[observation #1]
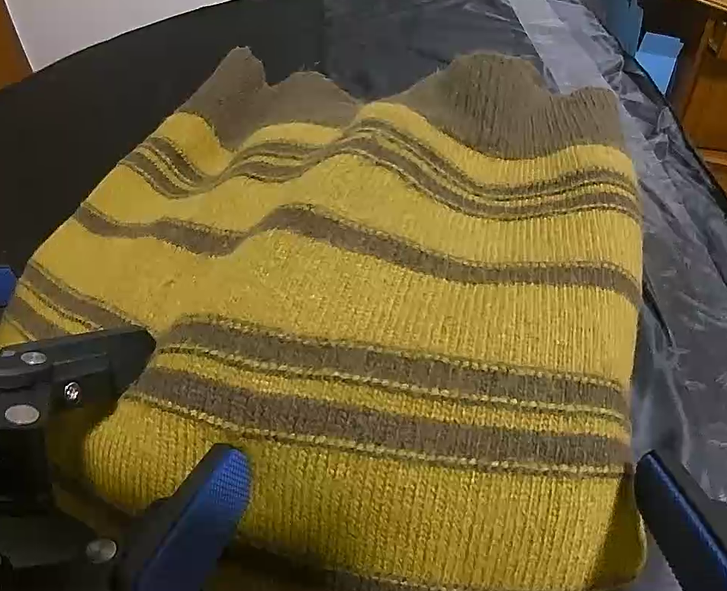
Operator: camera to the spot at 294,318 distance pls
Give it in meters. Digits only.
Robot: 0.133
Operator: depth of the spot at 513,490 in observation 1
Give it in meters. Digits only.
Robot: 0.104
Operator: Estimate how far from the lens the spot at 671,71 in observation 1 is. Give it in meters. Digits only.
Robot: 1.068
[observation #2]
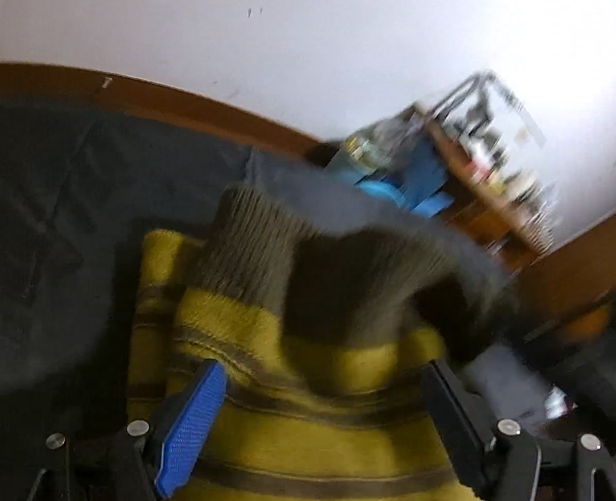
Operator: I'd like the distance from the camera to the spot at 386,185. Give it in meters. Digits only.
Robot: 1.604
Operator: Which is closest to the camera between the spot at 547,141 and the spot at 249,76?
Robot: spot at 249,76
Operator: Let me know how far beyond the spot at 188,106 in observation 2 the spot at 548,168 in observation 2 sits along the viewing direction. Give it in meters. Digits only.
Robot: 0.601
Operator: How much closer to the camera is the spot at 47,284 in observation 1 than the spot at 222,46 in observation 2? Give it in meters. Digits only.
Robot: 0.843
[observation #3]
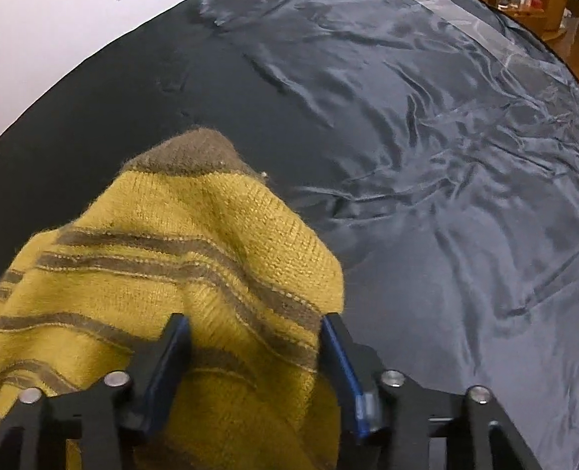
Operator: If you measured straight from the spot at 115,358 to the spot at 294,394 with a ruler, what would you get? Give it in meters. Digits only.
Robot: 0.060
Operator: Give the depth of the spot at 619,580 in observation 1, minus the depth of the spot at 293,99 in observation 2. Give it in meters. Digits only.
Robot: -1.223
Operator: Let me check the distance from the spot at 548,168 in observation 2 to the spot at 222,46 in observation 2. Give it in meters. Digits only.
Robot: 2.236
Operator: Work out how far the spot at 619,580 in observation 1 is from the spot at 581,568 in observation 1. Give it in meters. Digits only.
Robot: 0.014
